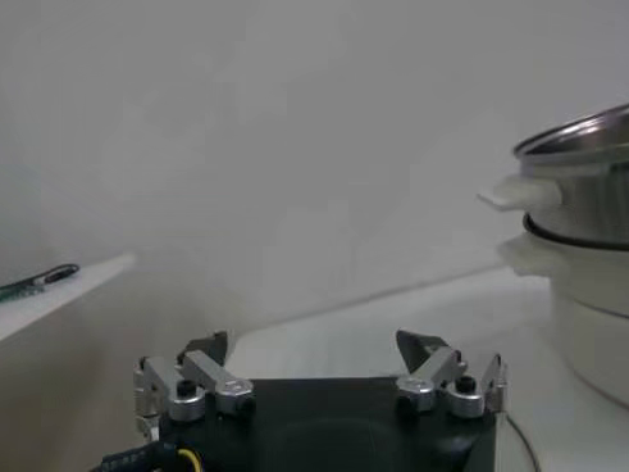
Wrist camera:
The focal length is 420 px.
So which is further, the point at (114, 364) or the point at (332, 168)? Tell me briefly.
The point at (114, 364) is further away.
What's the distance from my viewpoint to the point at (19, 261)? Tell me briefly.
Maybe 792 mm.
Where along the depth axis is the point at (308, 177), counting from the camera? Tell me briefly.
It's 714 mm away.
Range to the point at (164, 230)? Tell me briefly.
Close to 755 mm.
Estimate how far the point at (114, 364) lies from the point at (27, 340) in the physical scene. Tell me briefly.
It's about 195 mm.
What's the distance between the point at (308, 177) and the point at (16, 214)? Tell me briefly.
568 mm
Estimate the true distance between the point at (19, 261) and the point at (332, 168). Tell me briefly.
637 mm or so.
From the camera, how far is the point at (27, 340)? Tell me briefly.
Somewhere near 834 mm.
